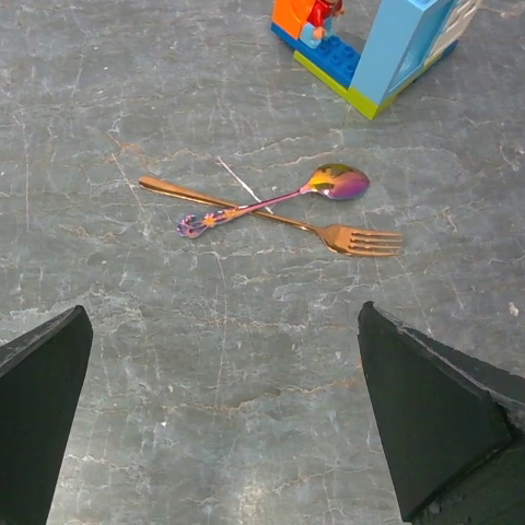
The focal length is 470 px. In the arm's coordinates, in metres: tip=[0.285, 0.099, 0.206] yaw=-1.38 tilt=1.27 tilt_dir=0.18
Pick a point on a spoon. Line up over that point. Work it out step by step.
Spoon: at (338, 181)
Spot straight below the gripper: (217, 392)
Gap right in the image ~ 0.097 m
Gap up in the image ~ 0.165 m
Image right, in the arm's axes = (cos(yaw), sin(yaw)) = (cos(-1.38), sin(-1.38)) = (0.190, -0.982)
Image up, in the arm's axes = (-sin(yaw), cos(yaw)) = (0.982, 0.190)
Move = gap right * image right + gap up * image up = 0.097 * (0.190, -0.982) + 0.165 * (0.982, 0.190) = (0.180, -0.064) m
New position = tip + move = (0.285, 0.099) + (0.180, -0.064) = (0.465, 0.035) m
Length of the move = sqrt(0.180**2 + (-0.064)**2) = 0.191 m
Lined up before moving (within 0.02 m)? 0.191 >= 0.02, so no
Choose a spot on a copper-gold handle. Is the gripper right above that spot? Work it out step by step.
Copper-gold handle: at (154, 185)
Spot straight below the gripper: (217, 392)
Gap right in the image ~ -0.053 m
Gap up in the image ~ 0.164 m
Image right, in the arm's axes = (cos(yaw), sin(yaw)) = (cos(-1.38), sin(-1.38)) = (0.190, -0.982)
Image up, in the arm's axes = (-sin(yaw), cos(yaw)) = (0.982, 0.190)
Move = gap right * image right + gap up * image up = -0.053 * (0.190, -0.982) + 0.164 * (0.982, 0.190) = (0.151, 0.083) m
New position = tip + move = (0.285, 0.099) + (0.151, 0.083) = (0.436, 0.182) m
Length of the move = sqrt(0.151**2 + 0.083**2) = 0.172 m
Lined up (within 0.02 m)? 0.172 >= 0.02, so no
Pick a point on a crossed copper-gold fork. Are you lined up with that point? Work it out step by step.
Crossed copper-gold fork: at (351, 241)
Spot straight below the gripper: (217, 392)
Gap right in the image ~ 0.105 m
Gap up in the image ~ 0.116 m
Image right, in the arm's axes = (cos(yaw), sin(yaw)) = (cos(-1.38), sin(-1.38)) = (0.190, -0.982)
Image up, in the arm's axes = (-sin(yaw), cos(yaw)) = (0.982, 0.190)
Move = gap right * image right + gap up * image up = 0.105 * (0.190, -0.982) + 0.116 * (0.982, 0.190) = (0.134, -0.081) m
New position = tip + move = (0.285, 0.099) + (0.134, -0.081) = (0.419, 0.018) m
Length of the move = sqrt(0.134**2 + (-0.081)**2) = 0.157 m
Lined up (within 0.02 m)? 0.157 >= 0.02, so no
